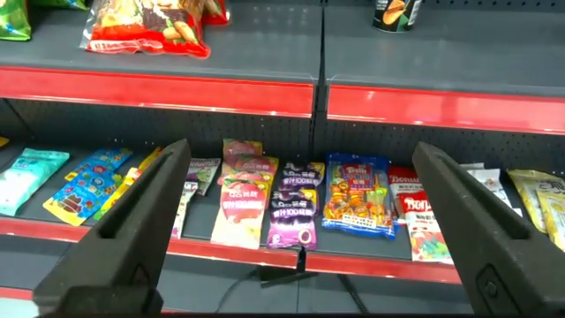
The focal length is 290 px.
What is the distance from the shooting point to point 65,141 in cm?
92.1

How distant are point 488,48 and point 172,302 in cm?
98.7

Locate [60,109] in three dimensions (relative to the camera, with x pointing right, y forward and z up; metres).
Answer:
(-0.628, 0.828, 0.157)

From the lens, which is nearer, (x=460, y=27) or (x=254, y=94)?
(x=254, y=94)

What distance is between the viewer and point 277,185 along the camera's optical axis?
0.739m

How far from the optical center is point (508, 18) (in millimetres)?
497

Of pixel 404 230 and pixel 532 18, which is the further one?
pixel 404 230

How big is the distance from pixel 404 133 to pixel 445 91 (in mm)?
421

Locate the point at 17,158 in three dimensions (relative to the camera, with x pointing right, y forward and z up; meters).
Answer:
(-0.788, 0.872, 0.020)

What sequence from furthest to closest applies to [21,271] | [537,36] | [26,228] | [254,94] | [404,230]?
[21,271] → [26,228] → [404,230] → [537,36] → [254,94]

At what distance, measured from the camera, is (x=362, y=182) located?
28.18 inches

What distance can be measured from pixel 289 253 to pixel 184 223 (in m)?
0.252

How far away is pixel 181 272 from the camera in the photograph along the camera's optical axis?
0.953 meters

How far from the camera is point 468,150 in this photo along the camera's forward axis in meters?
0.751

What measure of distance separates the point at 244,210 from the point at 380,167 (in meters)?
0.364

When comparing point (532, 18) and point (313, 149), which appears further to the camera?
point (313, 149)

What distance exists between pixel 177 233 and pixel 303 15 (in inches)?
20.25

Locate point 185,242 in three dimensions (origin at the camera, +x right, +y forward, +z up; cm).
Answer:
(-21.1, 64.8, -17.2)

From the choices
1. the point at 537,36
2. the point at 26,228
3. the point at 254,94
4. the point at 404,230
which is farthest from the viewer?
the point at 26,228

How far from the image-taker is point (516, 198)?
2.369 feet

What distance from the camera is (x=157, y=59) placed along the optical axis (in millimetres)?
390

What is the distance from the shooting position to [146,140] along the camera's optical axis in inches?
34.20

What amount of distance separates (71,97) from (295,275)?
76.9 centimetres
